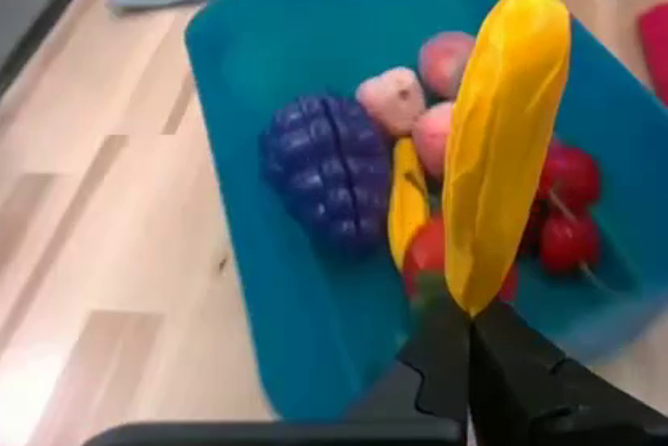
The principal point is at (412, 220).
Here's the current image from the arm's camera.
Question: In cm, what is the displacement from the camera's optical center to the red cherry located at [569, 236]? Use the axes x right, y down, z forward.
Answer: (5.5, 0.5, 18.2)

Question: xyz of the produce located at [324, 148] relative to the camera, in cm, axes x right, y down, z forward.
Answer: (-3.2, -2.6, 18.9)

